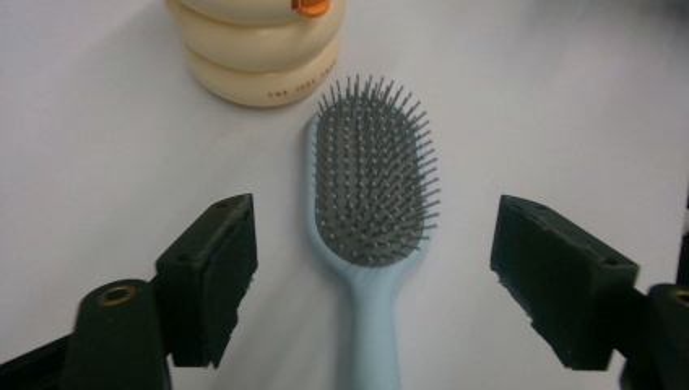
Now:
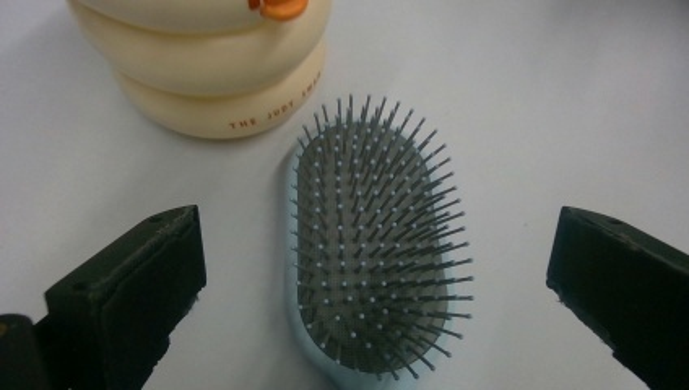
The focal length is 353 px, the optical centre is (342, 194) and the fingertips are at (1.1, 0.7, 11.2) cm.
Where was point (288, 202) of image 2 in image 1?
[309, 155]
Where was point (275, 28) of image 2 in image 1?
[306, 22]
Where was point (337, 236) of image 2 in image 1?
[344, 179]
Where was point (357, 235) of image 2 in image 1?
[359, 178]
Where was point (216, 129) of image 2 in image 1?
[258, 97]
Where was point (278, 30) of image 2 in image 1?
[308, 24]
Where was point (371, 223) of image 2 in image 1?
[369, 171]
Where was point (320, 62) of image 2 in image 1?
[336, 50]
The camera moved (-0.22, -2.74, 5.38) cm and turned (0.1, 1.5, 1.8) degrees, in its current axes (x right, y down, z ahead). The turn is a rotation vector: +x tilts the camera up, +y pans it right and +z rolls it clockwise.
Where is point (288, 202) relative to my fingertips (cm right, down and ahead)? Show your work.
In image 1: (309, 155)
Lens distortion: small
With the camera's turn undone = (309, 155) rotated by (-0.1, -1.5, -1.8) degrees = (298, 157)
Disparity in y = 157 - 202 = -45 px
Pixels from centre = 157 - 194 = -37 px
Depth = (focal length × move down - pixels from centre × move ahead) / disparity = (353 × (-2.74) - (-37) × 5.38) / (-45) = (-967.22 - (-199.06)) / (-45) = -768.16 / (-45) = 17.1 cm
Right of the camera = (x - centre x) × depth / focal length = (288 - 342) × 17.1 / 353 = -2.6 cm
Down from the camera = (y - centre y) × depth / focal length = (202 - 194) × 17.1 / 353 = 0.4 cm
Offset = (right, down, depth) - fingertips = (-2.6, 0.4, 17.1) - (1.1, 0.7, 11.2) = (-3.7, -0.3, 5.9) cm
Between the fingers? no
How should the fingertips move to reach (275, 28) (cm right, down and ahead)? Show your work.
In image 1: (306, 22)
Lens distortion: small
With the camera's turn undone = (306, 22) rotated by (-0.1, -1.5, -1.8) degrees = (291, 24)
Disparity in x = 291 - 275 = 16 px
Pixels from centre = 291 - 342 = -51 px
Depth = (focal length × move right - pixels from centre × move ahead) / disparity = (353 × (-0.22) - (-51) × 5.38) / 16 = (-77.66 - (-274.38)) / 16 = 196.72 / 16 = 12.3 cm
Right of the camera = (x - centre x) × depth / focal length = (275 - 342) × 12.3 / 353 = -2.3 cm
Down from the camera = (y - centre y) × depth / focal length = (28 - 194) × 12.3 / 353 = -5.8 cm
Offset = (right, down, depth) - fingertips = (-2.3, -5.8, 12.3) - (1.1, 0.7, 11.2) = (-3.4, -6.5, 1.1) cm
Between the fingers? no
